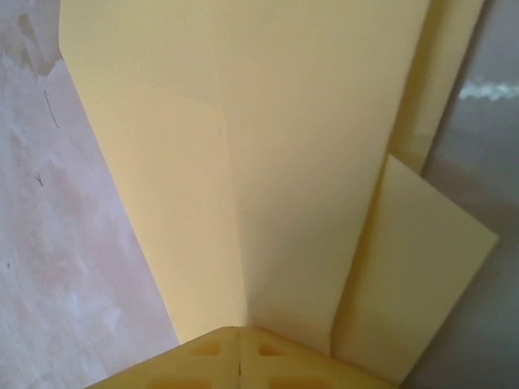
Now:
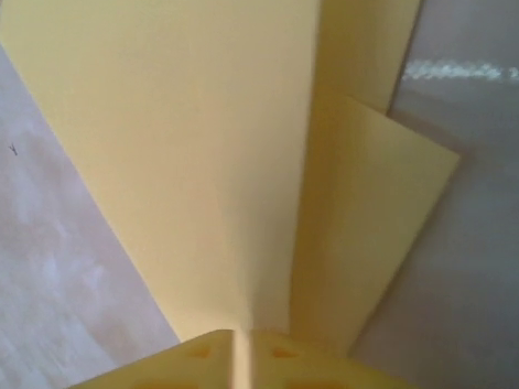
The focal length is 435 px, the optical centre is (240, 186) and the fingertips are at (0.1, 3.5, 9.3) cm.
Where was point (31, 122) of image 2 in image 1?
[54, 154]
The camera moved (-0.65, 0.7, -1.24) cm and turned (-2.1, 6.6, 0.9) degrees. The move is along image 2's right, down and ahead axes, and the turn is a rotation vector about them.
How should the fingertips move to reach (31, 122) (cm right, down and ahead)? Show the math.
In image 1: (54, 154)
Lens distortion: small
Without the rotation = (54, 154) rotated by (2.1, -6.6, -0.9) degrees = (-10, 139)
Parallax in x = -10 - 31 = -41 px
Pixels from centre = -10 - 240 = -250 px
Depth = (focal length * move right - pixels from centre * move ahead) / parallax = (435 * (-0.65) - (-250) * (-1.24)) / (-41) = (-282.75 - 310) / (-41) = -592.75 / (-41) = 14.5 cm
Right of the camera = (x - centre x) * depth / focal length = (31 - 240) * 14.5 / 435 = -7.0 cm
Down from the camera = (y - centre y) * depth / focal length = (122 - 186) * 14.5 / 435 = -2.1 cm
Offset = (right, down, depth) - fingertips = (-7.0, -2.1, 14.5) - (0.1, 3.5, 9.3) = (-7.1, -5.6, 5.2) cm
Between the fingers? no
